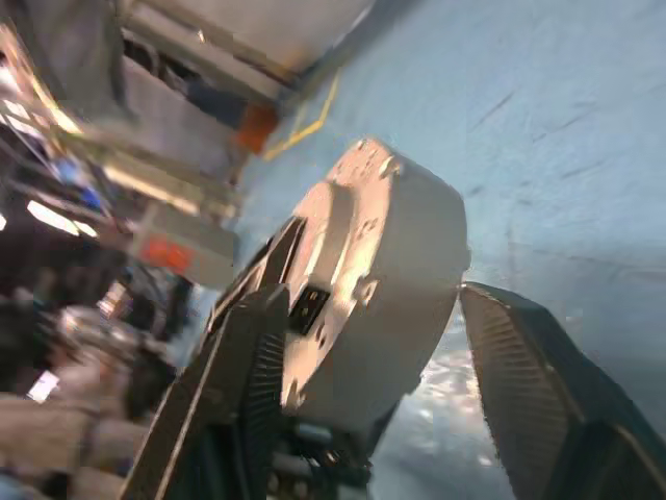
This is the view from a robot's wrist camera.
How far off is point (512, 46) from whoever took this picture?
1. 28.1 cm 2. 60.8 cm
1.
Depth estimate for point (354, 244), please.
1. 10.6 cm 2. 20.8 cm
1.
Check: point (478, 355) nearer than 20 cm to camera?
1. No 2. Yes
2.
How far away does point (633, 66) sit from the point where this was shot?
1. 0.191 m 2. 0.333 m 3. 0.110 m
1.
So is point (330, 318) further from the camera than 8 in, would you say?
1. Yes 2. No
2.
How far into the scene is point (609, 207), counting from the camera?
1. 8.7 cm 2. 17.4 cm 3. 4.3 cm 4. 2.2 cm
2.
